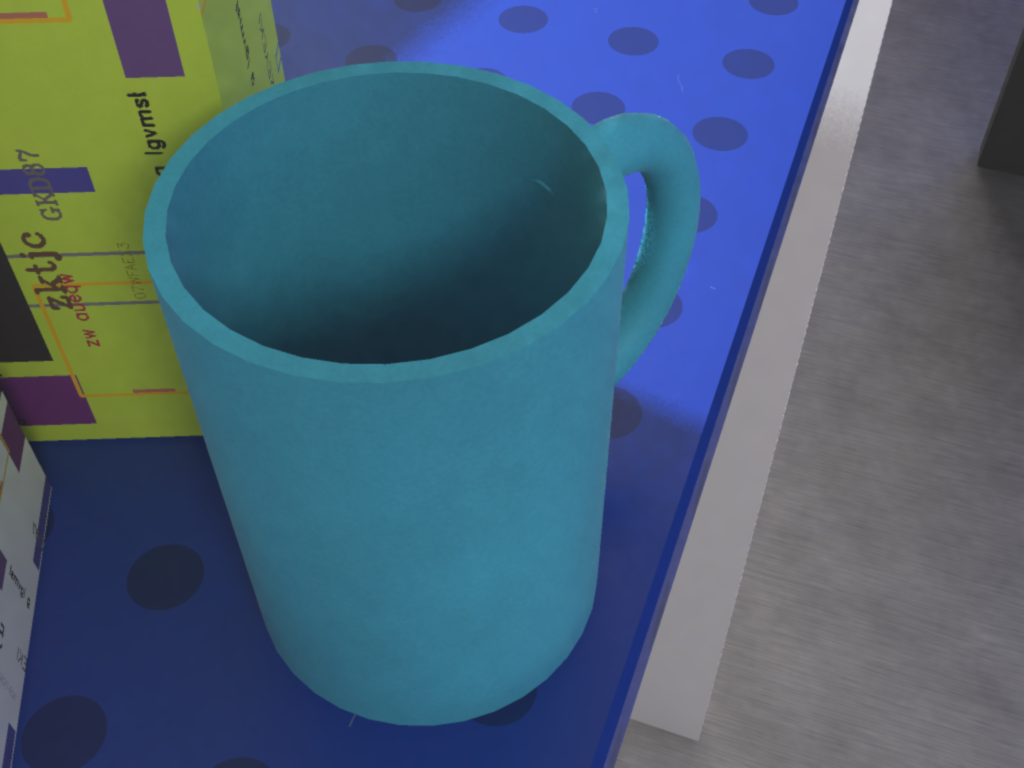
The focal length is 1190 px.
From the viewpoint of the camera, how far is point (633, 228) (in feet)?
0.985

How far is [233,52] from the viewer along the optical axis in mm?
203

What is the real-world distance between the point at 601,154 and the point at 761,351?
50.5cm

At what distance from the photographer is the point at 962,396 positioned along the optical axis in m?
1.279

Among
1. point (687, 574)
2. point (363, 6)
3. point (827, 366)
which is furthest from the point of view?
point (827, 366)

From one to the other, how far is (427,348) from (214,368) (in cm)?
8.3

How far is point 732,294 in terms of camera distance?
0.285 meters

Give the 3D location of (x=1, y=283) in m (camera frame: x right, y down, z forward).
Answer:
(-0.095, -0.019, 0.221)

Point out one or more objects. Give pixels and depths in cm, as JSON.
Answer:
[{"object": "mug", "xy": [442, 465], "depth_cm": 15.6}]

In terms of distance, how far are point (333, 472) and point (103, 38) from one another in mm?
80

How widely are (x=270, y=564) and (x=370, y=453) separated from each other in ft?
0.146

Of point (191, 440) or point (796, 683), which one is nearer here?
point (191, 440)

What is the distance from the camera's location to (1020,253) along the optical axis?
1.423 m

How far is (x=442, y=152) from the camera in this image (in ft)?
0.639

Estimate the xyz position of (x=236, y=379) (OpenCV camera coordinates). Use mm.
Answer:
(-35, -1, 150)

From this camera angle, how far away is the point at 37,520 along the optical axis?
23.7 centimetres

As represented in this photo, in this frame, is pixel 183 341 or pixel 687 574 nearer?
pixel 183 341

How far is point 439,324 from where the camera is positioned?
8.91 inches
